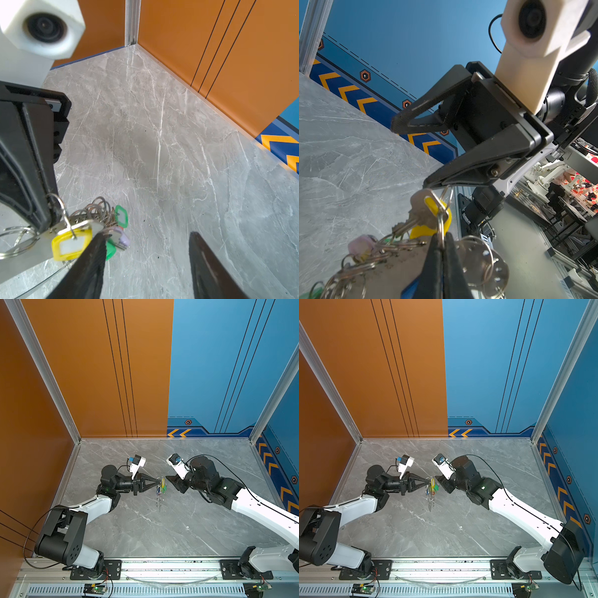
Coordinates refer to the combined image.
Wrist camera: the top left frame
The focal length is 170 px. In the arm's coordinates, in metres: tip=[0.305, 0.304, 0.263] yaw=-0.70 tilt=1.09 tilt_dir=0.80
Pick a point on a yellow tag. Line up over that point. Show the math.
Yellow tag: pixel (71, 246)
Spot straight below the gripper: (127, 263)
Error right in the picture ≈ -0.041 m
Error up in the picture ≈ -0.001 m
Picture right, in the arm's axes = (cos(yaw), sin(yaw)) = (cos(-0.70), sin(-0.70)) = (0.765, -0.644)
Picture up, in the arm's axes = (-sin(yaw), cos(yaw)) = (0.644, 0.765)
Move = error right × picture right + error up × picture up = -0.041 × (0.765, -0.644) + (-0.001) × (0.644, 0.765) = (-0.032, 0.026) m
Target = tip + move = (0.305, 0.304) + (-0.032, 0.026) = (0.273, 0.330) m
Length of the move = √((-0.032)² + 0.026²) = 0.041 m
Lined up to begin with (within 0.02 m)? 0.041 ≥ 0.02, so no
